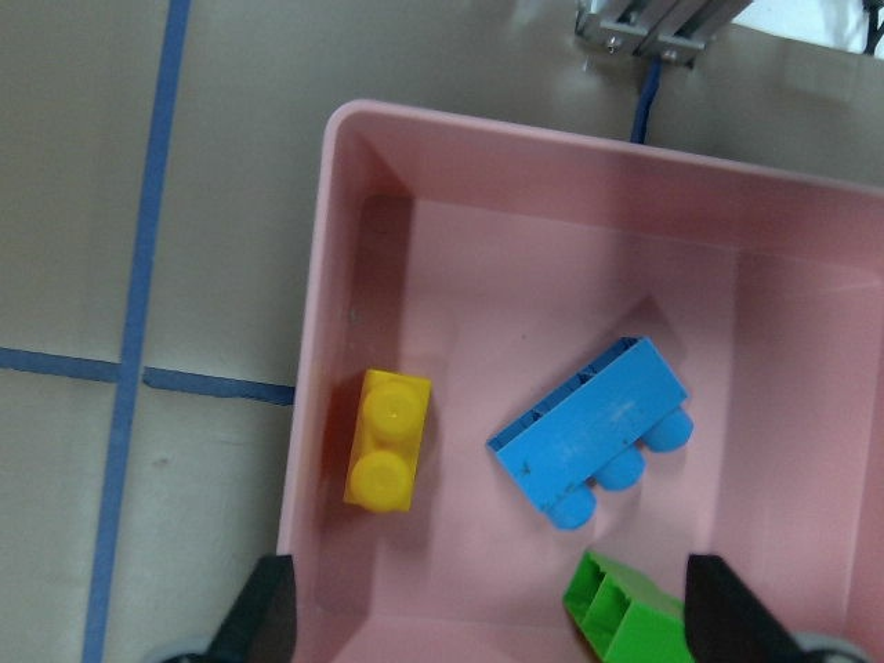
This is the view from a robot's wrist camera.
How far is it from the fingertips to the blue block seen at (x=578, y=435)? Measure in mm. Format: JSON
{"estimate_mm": 160}

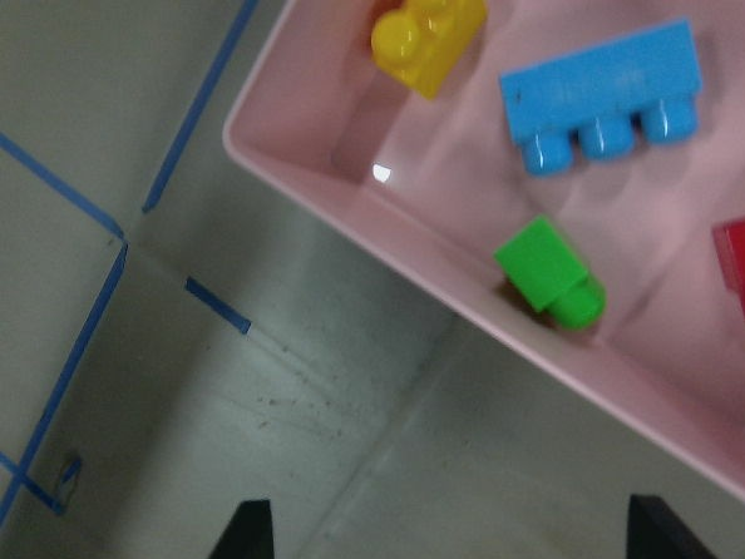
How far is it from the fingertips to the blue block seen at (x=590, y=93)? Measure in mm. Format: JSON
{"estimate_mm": 229}

